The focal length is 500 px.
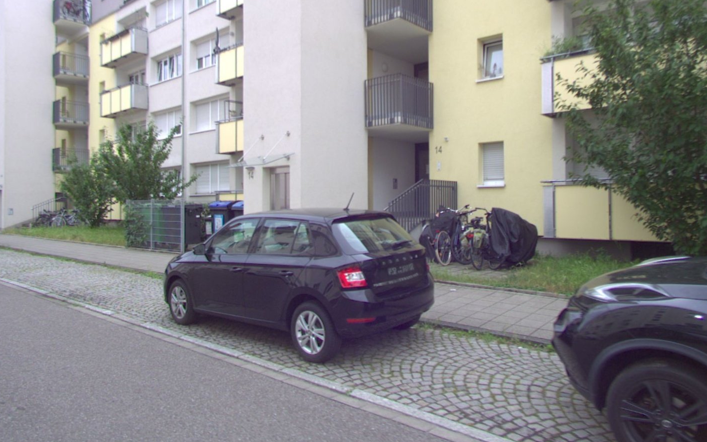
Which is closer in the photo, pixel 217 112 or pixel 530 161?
pixel 530 161

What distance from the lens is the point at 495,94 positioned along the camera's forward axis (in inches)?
511

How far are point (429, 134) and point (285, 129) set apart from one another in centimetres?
535

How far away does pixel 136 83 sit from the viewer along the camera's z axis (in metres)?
24.7

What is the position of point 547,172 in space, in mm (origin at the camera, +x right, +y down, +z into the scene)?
(4751, -1165, 12211)

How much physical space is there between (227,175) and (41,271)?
10.4 metres

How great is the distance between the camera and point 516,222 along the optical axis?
9618 millimetres

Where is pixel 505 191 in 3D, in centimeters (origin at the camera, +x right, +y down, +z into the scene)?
(394, -76, 1294)

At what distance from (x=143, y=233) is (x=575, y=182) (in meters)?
12.2

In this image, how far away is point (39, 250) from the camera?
15886 millimetres

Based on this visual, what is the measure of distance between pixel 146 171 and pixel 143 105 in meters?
7.64

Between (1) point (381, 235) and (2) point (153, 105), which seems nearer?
(1) point (381, 235)

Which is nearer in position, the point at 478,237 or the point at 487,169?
the point at 478,237

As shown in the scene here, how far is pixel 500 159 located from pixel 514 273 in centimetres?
575

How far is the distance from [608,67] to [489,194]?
15.8 feet

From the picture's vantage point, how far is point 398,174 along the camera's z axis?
1678 centimetres

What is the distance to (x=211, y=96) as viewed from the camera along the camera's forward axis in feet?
70.7

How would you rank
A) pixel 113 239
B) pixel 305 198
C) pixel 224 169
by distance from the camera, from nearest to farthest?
pixel 305 198, pixel 113 239, pixel 224 169

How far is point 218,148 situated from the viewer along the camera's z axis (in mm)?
19670

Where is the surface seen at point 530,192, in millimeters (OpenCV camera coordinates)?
(4437, -707, 12506)

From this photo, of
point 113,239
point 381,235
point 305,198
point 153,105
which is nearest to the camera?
point 381,235

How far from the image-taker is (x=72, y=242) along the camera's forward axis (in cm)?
1847

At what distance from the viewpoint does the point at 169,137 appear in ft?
77.6
